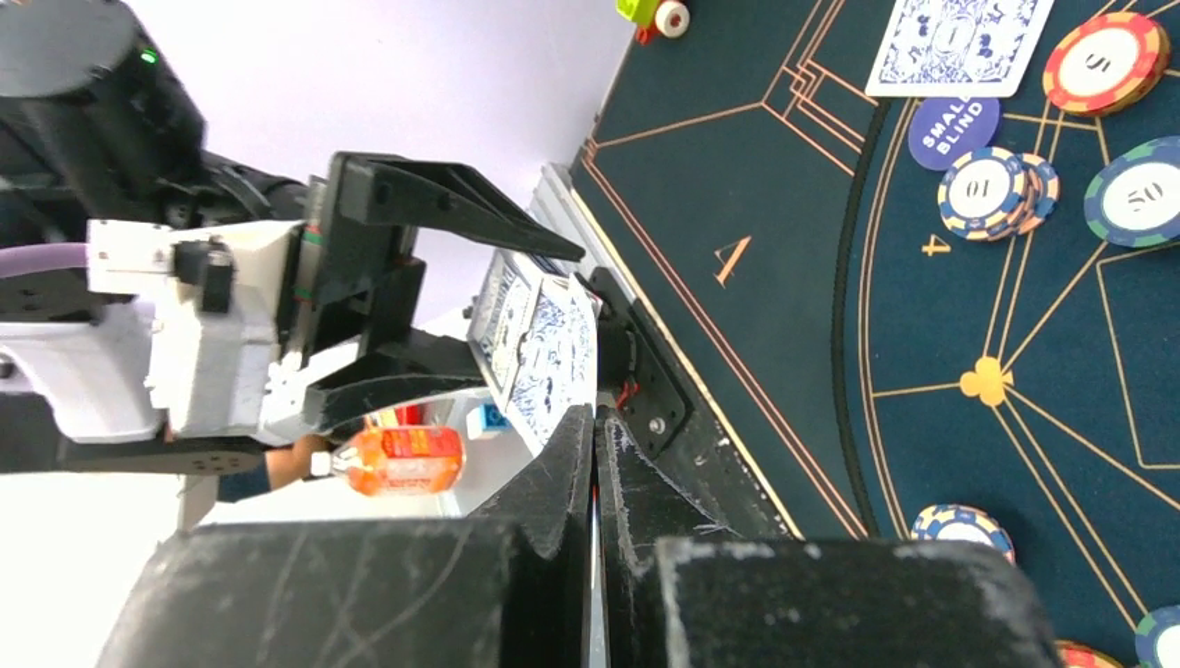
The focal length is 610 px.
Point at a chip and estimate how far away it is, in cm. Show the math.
Location: (1133, 194)
Opposite edges: (1131, 149), (1131, 247)
Span in pixels = 247 - 149 = 98 px
True span: about 4.0 cm
Depth = focal length * true span / span in pixels = 610 * 4.0 / 98 = 24.9 cm
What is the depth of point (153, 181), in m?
0.238
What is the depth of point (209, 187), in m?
0.258
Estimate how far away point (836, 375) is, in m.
0.374
